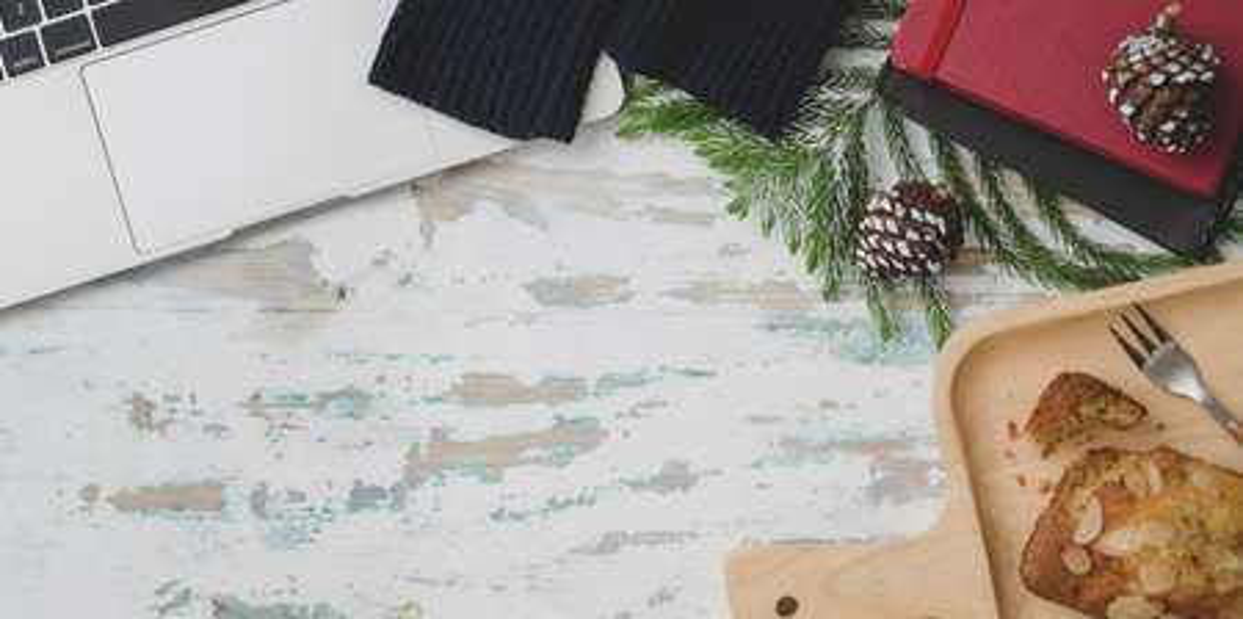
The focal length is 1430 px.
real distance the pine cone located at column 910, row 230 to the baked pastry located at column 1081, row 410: 10 cm
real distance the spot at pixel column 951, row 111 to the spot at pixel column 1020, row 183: 5 cm
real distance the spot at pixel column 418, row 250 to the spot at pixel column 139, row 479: 17 cm
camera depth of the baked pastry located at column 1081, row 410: 61 cm
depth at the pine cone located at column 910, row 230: 62 cm
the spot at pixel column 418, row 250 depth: 68 cm
